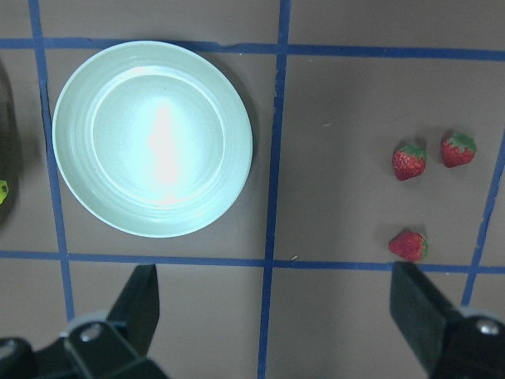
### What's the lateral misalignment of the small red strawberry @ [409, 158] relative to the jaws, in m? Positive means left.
-0.146

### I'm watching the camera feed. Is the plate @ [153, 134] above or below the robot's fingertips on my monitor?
above

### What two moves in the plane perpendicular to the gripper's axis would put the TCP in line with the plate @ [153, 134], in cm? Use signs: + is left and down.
11.2, -3.3

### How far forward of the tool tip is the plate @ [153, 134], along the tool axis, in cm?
25.0

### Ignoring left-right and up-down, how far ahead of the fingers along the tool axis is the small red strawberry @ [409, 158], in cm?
23.7

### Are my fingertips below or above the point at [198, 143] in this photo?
below

